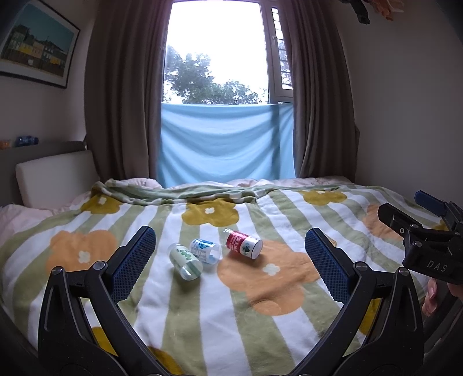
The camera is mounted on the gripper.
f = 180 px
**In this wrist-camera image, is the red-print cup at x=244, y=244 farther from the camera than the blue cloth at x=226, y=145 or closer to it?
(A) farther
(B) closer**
B

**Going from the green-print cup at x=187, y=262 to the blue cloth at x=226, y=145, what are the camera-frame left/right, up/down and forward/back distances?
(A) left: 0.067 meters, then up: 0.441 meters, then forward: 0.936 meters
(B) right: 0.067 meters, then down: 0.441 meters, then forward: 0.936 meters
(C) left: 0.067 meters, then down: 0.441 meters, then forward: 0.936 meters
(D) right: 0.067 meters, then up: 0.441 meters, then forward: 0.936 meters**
D

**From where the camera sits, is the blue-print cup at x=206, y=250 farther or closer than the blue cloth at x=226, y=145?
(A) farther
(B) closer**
B

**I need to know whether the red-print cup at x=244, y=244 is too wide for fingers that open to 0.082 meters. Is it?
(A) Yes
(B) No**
B

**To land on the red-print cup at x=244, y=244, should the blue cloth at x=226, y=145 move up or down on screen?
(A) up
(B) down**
B

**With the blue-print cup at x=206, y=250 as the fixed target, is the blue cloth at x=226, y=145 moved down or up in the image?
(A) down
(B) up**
A

